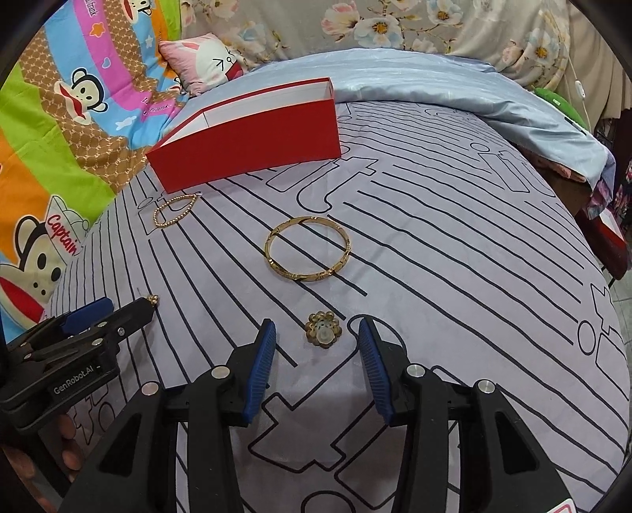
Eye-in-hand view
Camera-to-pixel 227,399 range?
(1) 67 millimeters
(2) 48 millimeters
1
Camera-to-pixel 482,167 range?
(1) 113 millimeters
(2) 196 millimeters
2
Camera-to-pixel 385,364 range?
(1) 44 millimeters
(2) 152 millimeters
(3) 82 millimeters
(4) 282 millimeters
3
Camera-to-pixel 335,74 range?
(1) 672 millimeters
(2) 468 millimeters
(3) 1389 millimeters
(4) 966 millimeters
2
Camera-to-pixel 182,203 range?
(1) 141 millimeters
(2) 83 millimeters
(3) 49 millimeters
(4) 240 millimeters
4
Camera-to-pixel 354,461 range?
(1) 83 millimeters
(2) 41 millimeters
1
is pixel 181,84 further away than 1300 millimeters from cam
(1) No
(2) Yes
1
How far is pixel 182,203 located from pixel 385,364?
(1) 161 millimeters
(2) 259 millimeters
2
